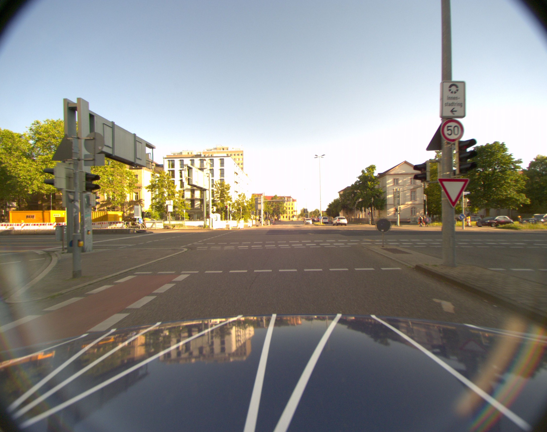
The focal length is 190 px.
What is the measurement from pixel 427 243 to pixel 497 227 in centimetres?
1813

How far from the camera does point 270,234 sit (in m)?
16.9

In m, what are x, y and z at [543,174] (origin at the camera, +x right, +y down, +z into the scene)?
(80.51, -12.90, 57.56)

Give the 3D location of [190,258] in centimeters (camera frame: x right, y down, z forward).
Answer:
(-357, 169, 815)

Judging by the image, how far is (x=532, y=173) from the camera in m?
58.2

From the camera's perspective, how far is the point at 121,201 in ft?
153

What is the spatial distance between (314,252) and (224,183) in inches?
1645

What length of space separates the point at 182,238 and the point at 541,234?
96.8ft

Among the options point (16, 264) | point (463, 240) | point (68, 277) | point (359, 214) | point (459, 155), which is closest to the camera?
point (68, 277)

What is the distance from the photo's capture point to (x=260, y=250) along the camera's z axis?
9356mm

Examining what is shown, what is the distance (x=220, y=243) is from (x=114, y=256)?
206 inches

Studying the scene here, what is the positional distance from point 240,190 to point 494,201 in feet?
201

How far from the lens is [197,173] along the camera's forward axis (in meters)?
20.6

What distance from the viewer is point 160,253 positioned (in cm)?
930

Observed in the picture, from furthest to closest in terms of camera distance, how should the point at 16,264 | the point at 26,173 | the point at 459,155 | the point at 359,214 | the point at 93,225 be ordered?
the point at 359,214 > the point at 459,155 > the point at 26,173 > the point at 93,225 > the point at 16,264

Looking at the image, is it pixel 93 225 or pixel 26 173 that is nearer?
pixel 93 225

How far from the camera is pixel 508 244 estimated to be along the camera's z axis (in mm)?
10446

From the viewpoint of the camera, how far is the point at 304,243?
1133cm

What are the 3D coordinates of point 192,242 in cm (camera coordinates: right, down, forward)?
(-555, 164, 1304)

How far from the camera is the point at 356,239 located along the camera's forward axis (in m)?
13.4

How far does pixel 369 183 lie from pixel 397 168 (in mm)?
7862

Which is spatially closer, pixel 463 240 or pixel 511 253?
pixel 511 253
